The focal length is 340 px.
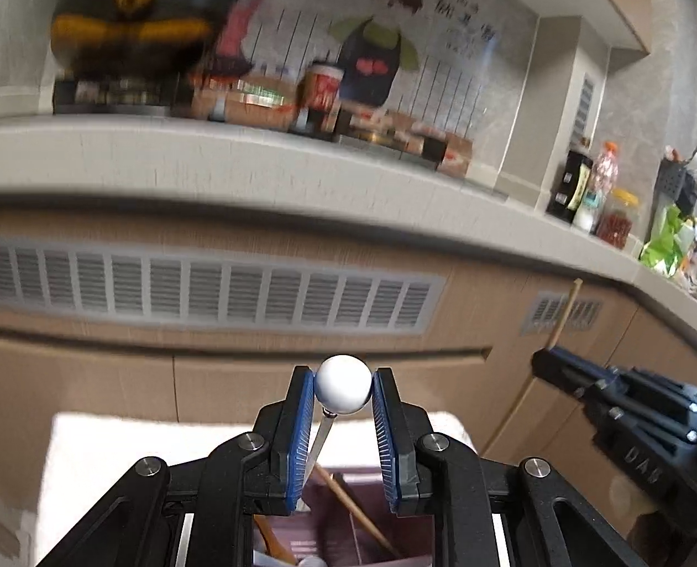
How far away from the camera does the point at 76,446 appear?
0.260m

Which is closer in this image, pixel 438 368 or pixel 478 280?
pixel 478 280

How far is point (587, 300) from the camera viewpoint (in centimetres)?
54.3

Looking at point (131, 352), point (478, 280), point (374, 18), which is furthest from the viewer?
point (374, 18)

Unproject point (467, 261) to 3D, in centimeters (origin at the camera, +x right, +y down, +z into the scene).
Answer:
(13.9, -2.5, 38.1)

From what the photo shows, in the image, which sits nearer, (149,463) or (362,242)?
(149,463)

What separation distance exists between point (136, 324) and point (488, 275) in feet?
1.327

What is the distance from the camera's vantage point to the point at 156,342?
29.5 centimetres

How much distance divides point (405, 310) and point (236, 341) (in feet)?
0.621

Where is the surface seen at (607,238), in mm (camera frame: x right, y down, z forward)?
(725, -127, 742)

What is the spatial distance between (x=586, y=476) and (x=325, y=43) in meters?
1.255

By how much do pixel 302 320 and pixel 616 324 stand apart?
2.385ft

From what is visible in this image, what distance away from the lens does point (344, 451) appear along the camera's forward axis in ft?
1.296

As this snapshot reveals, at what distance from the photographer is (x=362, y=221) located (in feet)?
0.935

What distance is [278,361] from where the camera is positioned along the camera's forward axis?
0.373 meters

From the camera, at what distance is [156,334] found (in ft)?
0.959

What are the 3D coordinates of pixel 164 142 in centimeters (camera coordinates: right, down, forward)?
(-12.9, -10.0, 20.0)

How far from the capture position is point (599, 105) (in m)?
0.783

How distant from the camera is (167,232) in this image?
0.255m

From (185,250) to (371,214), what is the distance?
0.533ft

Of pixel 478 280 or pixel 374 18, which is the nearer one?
pixel 478 280

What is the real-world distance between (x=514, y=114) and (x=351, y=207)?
98.6 centimetres

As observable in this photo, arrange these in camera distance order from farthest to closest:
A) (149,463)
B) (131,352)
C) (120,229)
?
1. (131,352)
2. (120,229)
3. (149,463)
